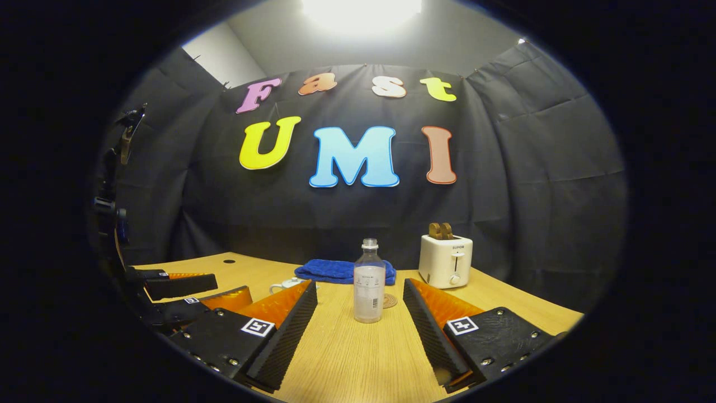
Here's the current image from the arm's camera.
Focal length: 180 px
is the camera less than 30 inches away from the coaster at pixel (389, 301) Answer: yes
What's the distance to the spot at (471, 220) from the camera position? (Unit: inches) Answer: The spot at (471, 220) sits about 25.9 inches away.
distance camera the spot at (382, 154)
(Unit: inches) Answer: Roughly 27.1 inches.
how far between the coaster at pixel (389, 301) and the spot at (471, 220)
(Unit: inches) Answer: Approximately 21.2 inches.
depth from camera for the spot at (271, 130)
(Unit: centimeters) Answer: Its depth is about 71.1 centimeters.
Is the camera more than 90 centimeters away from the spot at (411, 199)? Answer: no
